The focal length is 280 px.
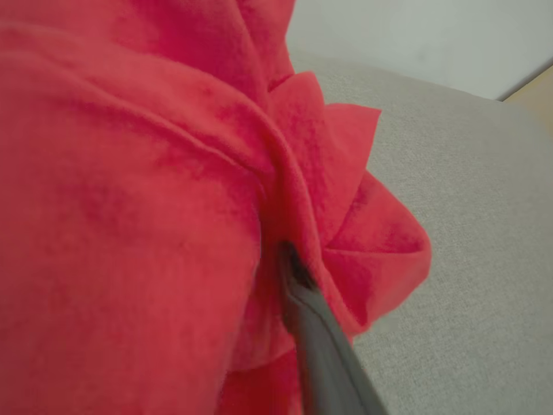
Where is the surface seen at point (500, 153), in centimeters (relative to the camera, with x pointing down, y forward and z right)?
(-6.1, 34.2, 25.5)

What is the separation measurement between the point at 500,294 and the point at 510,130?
0.280 meters

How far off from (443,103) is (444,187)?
0.147 m

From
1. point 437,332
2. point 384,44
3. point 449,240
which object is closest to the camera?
point 437,332

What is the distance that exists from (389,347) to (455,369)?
0.148 feet

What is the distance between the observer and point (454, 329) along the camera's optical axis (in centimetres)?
17.8

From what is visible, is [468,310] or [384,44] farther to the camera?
[384,44]

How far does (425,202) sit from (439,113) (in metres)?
0.155

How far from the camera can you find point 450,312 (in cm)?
18.5

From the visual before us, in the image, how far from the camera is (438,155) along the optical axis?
0.285 m

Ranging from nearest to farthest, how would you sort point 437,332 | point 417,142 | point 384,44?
1. point 437,332
2. point 417,142
3. point 384,44

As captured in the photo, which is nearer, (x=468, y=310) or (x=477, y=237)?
(x=468, y=310)

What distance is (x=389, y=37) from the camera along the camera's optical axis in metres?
0.558

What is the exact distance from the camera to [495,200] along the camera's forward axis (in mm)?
280

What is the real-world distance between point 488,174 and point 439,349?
216 millimetres

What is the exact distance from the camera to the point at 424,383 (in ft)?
0.491

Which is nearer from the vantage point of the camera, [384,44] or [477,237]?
[477,237]

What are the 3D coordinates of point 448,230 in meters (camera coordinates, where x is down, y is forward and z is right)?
(0.018, 0.228, 0.133)

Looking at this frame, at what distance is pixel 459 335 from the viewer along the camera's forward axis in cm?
17.7

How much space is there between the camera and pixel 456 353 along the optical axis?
16.8cm

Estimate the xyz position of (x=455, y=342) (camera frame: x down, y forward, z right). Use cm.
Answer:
(8.3, 17.3, 11.0)

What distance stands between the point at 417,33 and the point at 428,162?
1.382 ft

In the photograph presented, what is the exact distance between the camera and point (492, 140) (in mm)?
351
